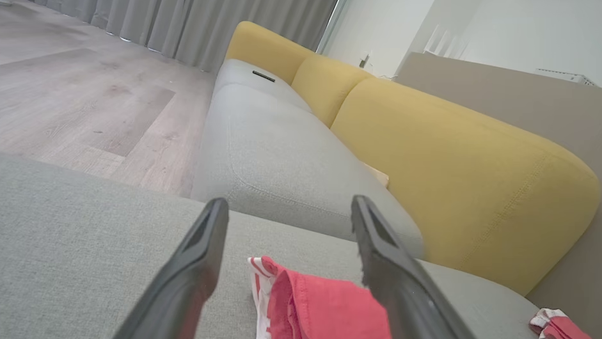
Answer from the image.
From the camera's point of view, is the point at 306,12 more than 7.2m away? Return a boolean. false
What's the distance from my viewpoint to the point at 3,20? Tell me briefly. It's 1.99m away.
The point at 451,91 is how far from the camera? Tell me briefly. 1.46m from the camera.
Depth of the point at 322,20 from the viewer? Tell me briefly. It's 3.59m away.
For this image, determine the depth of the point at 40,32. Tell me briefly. Roughly 2.10m.
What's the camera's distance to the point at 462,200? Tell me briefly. Estimated at 0.81m.
